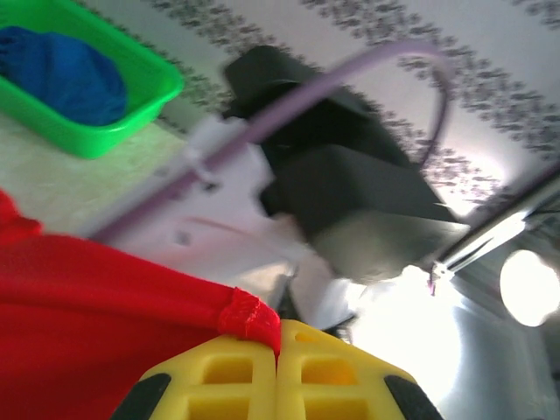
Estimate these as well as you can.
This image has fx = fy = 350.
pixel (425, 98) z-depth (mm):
547
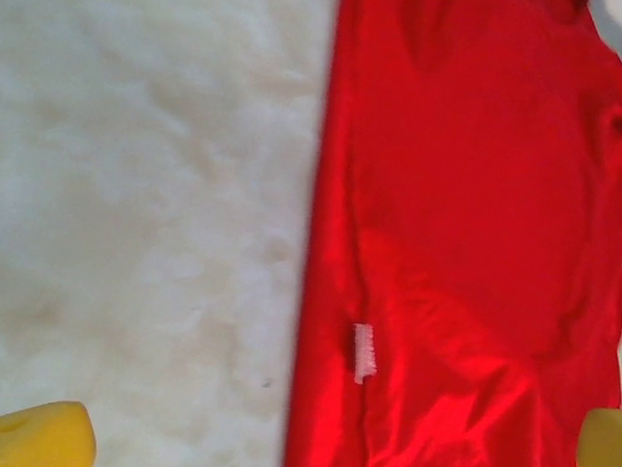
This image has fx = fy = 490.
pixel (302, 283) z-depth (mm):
264
